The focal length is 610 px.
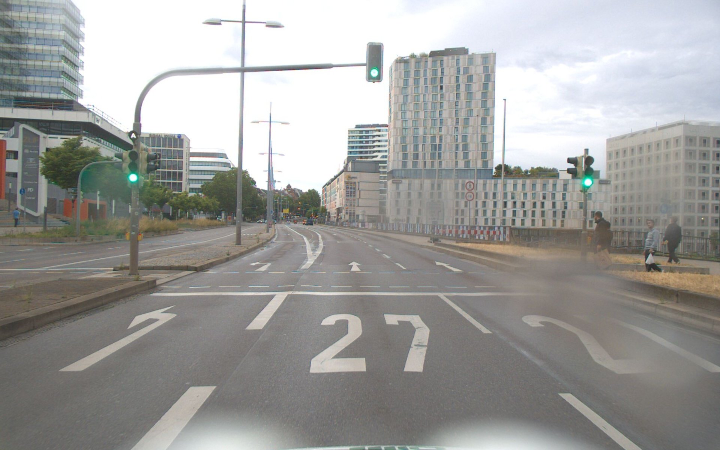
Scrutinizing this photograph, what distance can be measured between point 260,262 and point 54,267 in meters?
7.09

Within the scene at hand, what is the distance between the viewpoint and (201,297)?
12442 millimetres

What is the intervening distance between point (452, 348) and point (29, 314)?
20.3ft

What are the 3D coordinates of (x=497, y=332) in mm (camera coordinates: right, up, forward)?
(1842, -1483, 8511)

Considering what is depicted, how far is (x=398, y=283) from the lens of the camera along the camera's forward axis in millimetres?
15197

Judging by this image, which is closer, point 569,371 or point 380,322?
point 569,371

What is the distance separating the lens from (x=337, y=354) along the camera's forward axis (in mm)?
7050

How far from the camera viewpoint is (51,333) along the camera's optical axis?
8.51 meters

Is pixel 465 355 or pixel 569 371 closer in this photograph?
pixel 569 371

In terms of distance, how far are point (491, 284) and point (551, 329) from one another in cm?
602

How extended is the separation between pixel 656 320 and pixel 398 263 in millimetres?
13323

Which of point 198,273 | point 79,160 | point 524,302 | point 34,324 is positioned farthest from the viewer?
point 79,160

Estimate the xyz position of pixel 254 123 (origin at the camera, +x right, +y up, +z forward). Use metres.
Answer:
(-13.00, 10.96, 70.96)

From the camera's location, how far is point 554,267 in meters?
18.9

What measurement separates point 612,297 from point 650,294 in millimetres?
907

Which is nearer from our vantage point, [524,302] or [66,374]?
[66,374]

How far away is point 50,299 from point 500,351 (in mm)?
7603

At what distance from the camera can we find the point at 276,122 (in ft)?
233

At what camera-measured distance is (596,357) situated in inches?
274

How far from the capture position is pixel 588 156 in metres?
16.6

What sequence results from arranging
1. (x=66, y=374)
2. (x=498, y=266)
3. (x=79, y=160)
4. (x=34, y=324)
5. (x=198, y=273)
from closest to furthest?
(x=66, y=374), (x=34, y=324), (x=198, y=273), (x=498, y=266), (x=79, y=160)

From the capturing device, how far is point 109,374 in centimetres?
615

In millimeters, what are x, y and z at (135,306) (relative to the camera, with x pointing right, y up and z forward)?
(-4227, -1493, 11092)
